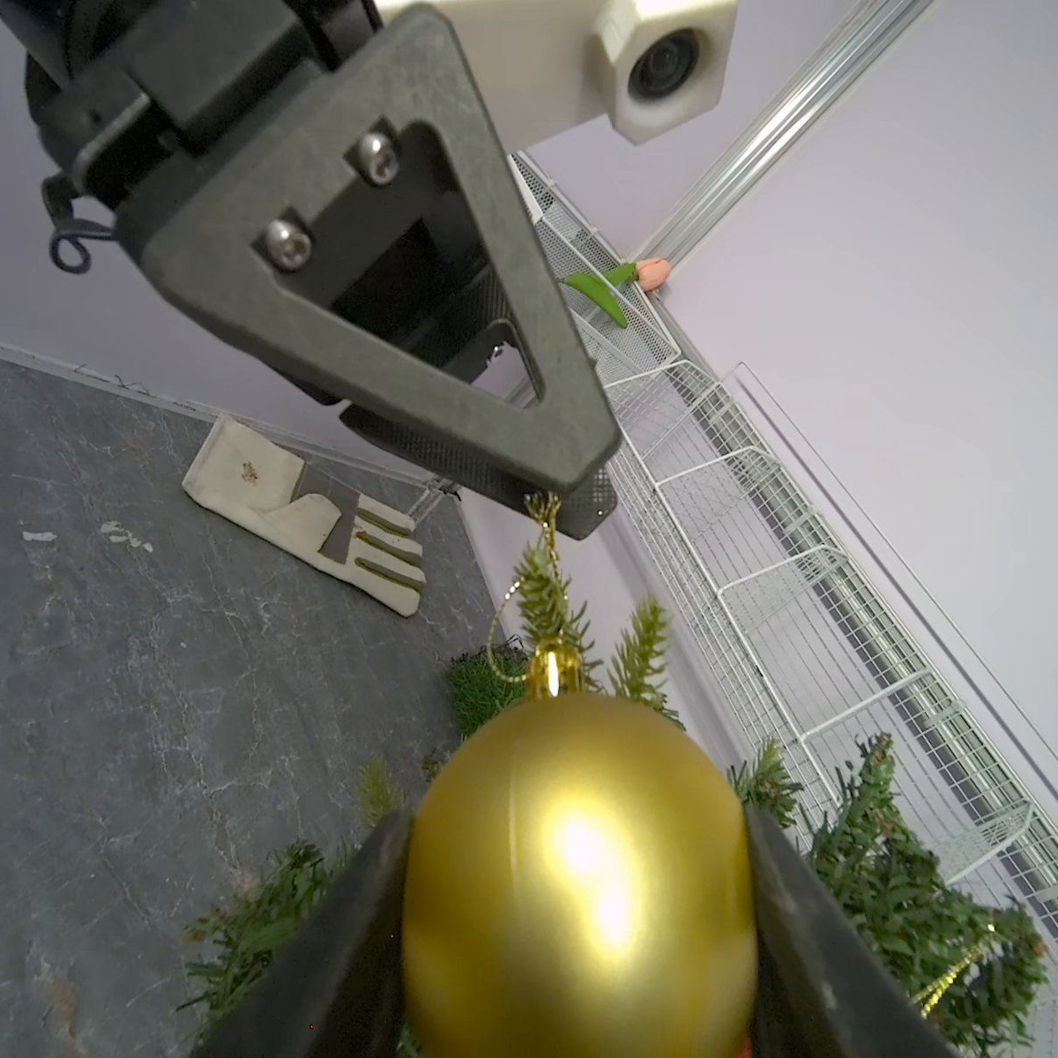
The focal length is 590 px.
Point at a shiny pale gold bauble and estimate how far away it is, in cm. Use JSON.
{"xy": [576, 890], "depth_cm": 7.1}
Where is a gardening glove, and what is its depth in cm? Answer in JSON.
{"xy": [253, 482], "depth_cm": 60.2}
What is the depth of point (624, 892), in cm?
7.1
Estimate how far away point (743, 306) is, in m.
0.685
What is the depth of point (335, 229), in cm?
9.0
